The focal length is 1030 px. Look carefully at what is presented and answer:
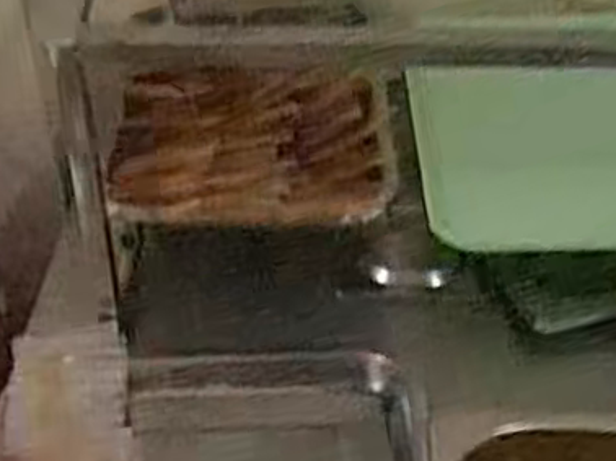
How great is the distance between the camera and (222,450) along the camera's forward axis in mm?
620

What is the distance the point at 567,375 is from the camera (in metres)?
0.702

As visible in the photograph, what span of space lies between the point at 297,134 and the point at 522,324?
0.665 feet

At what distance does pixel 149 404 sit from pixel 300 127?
8.73 inches

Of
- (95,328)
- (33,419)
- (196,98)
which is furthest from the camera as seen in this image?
(196,98)

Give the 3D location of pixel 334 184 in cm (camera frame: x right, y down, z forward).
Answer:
(1.7, -3.0, 67.7)

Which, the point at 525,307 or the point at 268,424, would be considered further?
the point at 525,307

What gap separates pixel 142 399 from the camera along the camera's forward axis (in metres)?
0.637

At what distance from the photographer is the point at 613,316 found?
0.697 m

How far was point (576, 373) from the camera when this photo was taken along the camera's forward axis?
2.303ft

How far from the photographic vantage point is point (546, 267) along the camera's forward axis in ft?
2.293

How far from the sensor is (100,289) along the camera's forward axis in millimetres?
664

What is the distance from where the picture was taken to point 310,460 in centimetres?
61.0

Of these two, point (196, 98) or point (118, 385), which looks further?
point (196, 98)

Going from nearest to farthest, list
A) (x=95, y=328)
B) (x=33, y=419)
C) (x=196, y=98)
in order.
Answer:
(x=33, y=419)
(x=95, y=328)
(x=196, y=98)

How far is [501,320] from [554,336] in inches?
1.50

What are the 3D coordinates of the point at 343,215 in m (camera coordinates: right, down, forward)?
(0.022, -0.009, 0.658)

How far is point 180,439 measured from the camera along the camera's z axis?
625mm

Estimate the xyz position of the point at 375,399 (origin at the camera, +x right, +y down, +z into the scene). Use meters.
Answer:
(0.041, 0.104, 0.633)

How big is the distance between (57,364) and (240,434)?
121 mm

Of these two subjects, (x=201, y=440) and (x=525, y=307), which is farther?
(x=525, y=307)

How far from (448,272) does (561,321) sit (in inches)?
3.48

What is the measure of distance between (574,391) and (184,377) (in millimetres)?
264
